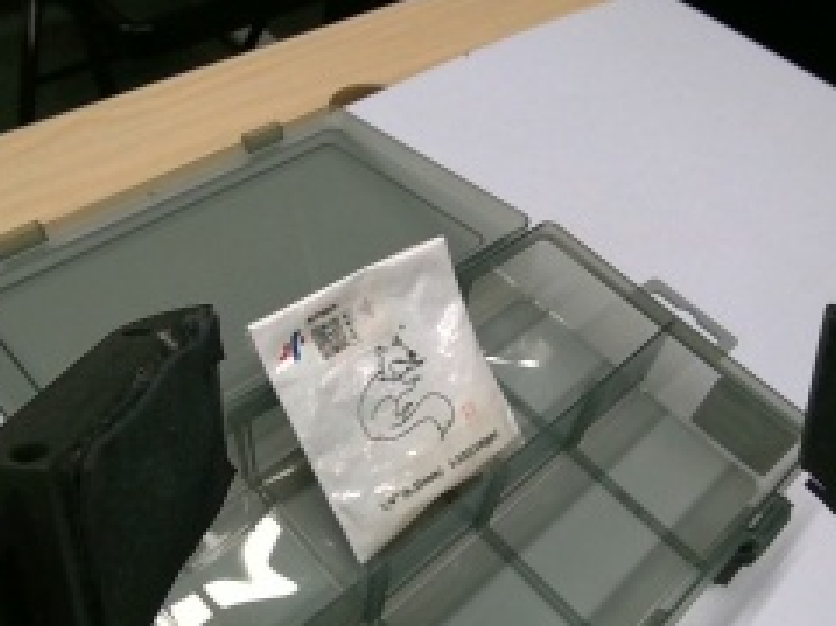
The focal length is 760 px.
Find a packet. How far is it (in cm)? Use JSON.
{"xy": [383, 393], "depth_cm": 24.9}
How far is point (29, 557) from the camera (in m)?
0.068
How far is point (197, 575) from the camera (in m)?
0.235
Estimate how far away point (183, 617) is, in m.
0.227
